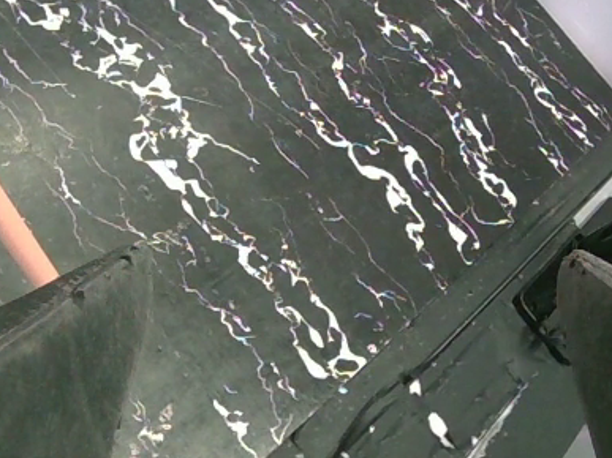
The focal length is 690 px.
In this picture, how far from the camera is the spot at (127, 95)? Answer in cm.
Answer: Approximately 47.5 centimeters.
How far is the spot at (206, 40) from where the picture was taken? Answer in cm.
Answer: 52.6 centimeters or so.
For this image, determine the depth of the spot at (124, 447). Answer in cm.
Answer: Roughly 38.3 centimeters from the viewpoint.
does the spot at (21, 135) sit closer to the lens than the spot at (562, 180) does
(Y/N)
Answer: Y.
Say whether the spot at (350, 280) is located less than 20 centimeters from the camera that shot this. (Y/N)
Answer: N.
